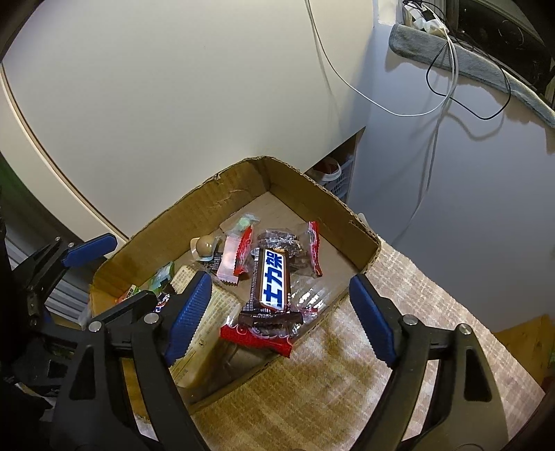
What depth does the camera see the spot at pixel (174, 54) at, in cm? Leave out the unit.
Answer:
15.7
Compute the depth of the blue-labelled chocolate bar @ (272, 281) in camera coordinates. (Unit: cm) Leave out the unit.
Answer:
14.9
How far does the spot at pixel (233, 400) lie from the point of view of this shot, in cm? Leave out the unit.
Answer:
14.7
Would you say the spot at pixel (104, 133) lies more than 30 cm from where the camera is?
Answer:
no
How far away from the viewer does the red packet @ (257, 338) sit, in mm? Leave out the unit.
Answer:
128
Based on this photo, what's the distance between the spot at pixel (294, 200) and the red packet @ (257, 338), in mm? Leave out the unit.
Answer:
158
